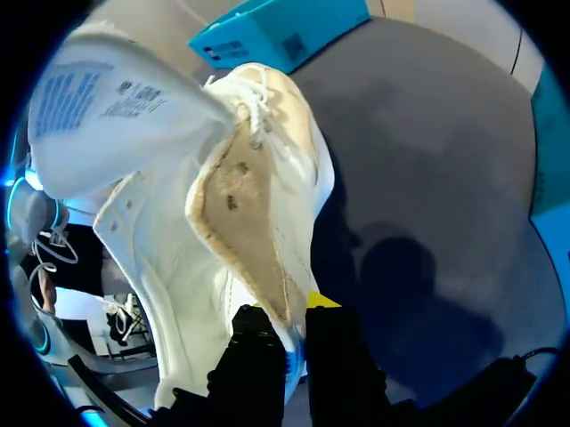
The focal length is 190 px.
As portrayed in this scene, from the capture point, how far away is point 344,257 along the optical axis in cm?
16.9

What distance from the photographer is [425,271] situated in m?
0.136

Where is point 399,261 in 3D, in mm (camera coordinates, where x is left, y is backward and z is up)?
(-92, -148, -38)

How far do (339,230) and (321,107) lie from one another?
16.1 cm

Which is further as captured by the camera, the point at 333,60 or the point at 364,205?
the point at 333,60

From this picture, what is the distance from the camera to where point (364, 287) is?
156mm

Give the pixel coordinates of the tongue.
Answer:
(99, 99)

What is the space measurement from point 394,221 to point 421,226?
27 mm

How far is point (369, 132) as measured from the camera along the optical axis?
18.1 centimetres

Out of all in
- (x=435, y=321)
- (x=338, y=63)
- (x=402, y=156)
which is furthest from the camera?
(x=338, y=63)

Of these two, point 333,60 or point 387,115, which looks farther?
point 333,60

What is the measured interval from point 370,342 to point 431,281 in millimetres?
81

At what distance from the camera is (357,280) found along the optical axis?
0.160 m

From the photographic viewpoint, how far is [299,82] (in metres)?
0.238

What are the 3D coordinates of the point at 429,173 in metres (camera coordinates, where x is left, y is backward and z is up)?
(-0.131, -0.149, 0.044)

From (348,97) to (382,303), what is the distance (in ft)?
0.791

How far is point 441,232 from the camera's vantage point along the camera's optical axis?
0.446 ft

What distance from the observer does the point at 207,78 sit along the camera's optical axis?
39.3 cm

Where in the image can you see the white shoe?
[179, 268]
